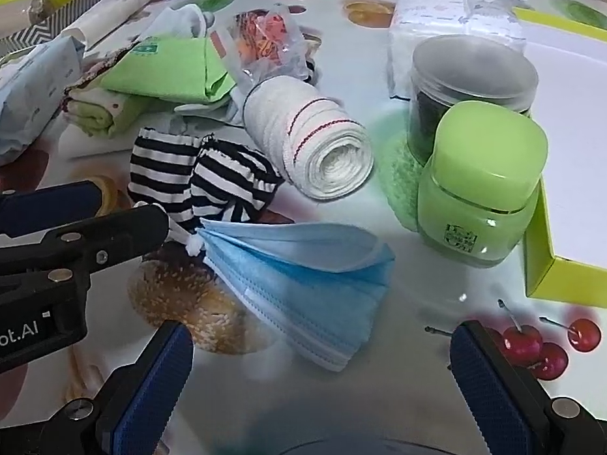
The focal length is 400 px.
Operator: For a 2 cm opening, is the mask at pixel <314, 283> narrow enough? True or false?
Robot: false
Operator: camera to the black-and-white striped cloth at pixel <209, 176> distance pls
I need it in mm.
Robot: around 188 mm
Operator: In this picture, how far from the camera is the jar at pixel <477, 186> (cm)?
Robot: around 14.4 cm
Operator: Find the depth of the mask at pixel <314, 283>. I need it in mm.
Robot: around 156 mm
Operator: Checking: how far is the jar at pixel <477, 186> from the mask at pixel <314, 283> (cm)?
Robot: around 7.3 cm
